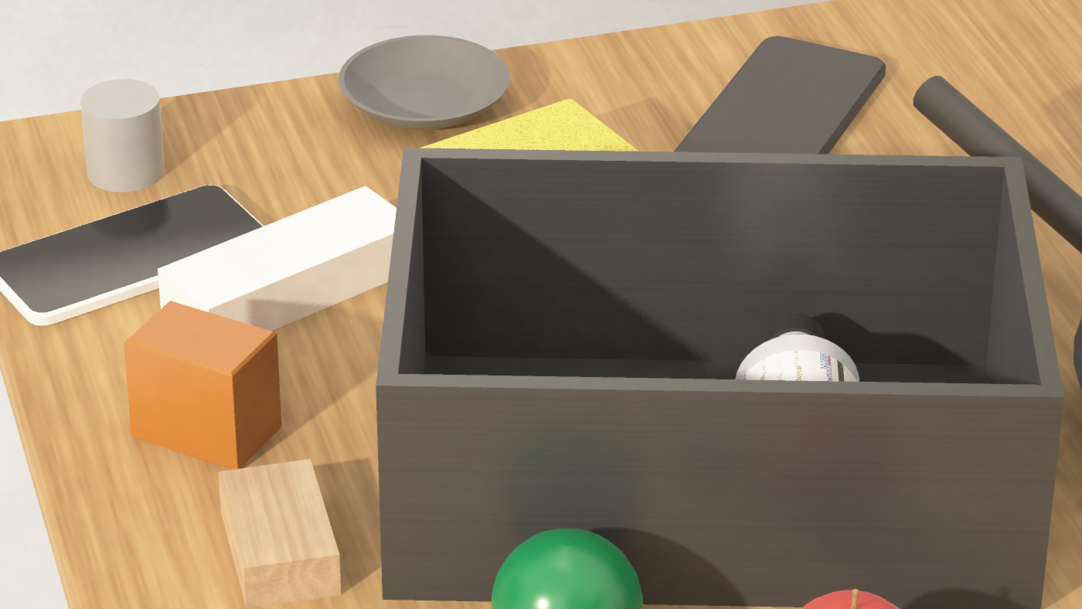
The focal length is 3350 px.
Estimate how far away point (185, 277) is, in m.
1.701
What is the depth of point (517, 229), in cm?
164.5
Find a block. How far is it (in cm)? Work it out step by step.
Pixel: (279, 533)
Edges: (229, 540), (330, 525)
Size in the image = √((330 - 229)² + (540 - 525)²) = 102 px
True size ≈ 4.7 cm
Distance = focal length · true size / size in the image = 3350 · 4.7 / 102 = 154.4 cm
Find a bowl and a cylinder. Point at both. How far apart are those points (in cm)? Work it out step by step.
Bowl: at (423, 81), depth ≈ 191.5 cm
Cylinder: at (123, 135), depth ≈ 180.3 cm
Difference in the image plane ≈ 16.2 cm
Depth difference = 191.5 - 180.3 = 11.2 cm
Distance = √(difference in the image plane² + depth difference²) = √(16.2² + 11.2²) = 19.7 cm
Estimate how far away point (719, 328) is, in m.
1.675
